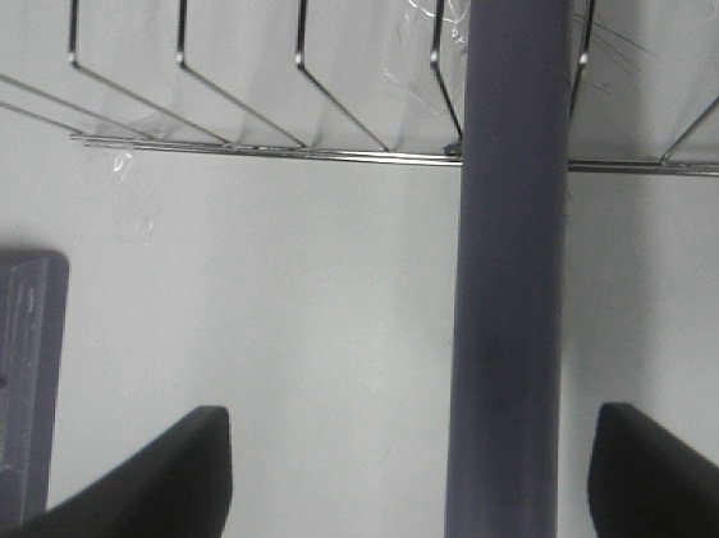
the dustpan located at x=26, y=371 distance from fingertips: 28.1 cm
